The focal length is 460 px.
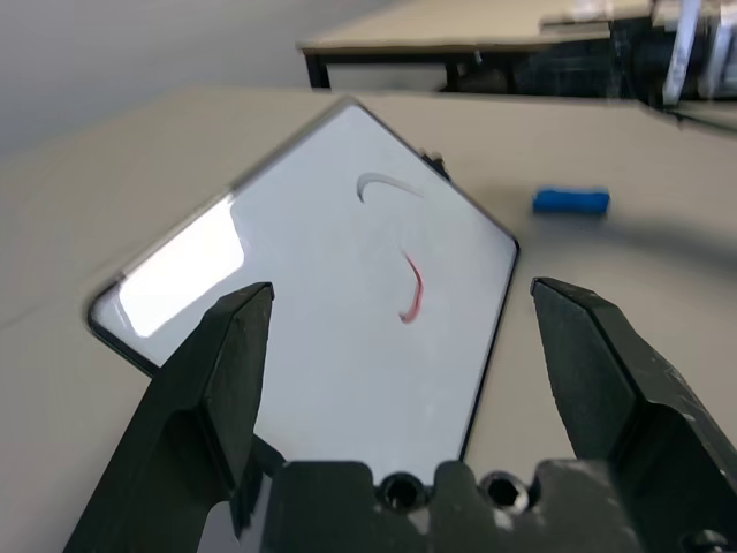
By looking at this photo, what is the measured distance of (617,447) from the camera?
0.087 meters

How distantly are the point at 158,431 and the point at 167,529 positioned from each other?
0.016 m

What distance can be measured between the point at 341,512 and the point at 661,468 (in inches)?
2.37

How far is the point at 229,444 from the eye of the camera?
0.302 feet

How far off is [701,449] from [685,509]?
11 mm

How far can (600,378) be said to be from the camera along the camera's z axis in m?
0.094

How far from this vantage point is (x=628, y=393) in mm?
84

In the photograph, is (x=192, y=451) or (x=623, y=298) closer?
(x=192, y=451)

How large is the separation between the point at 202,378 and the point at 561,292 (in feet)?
0.285

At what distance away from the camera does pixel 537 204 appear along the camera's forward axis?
462 millimetres

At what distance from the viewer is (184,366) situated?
8.8 cm

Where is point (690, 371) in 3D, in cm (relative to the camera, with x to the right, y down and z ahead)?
(20.7, 5.9, 29.1)

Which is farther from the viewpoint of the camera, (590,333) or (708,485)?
(590,333)

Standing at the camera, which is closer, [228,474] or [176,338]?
[228,474]

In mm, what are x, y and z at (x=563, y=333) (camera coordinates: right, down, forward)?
(48, 13, 112)

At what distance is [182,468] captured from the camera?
0.262 feet

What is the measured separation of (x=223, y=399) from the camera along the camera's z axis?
9.0 centimetres

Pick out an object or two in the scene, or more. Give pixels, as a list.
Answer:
- small bright blue oblong eraser (570,202)
- dark curved stroke (361,184)
- small rectangular whiteboard (311,311)
- beige worktop (645,252)
- red curved stroke (418,288)
